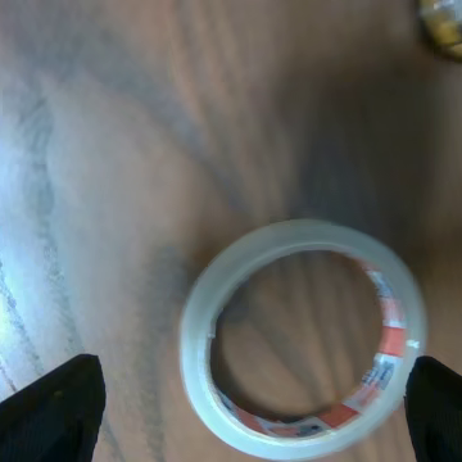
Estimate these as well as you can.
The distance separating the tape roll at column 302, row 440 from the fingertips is 9.6 centimeters.
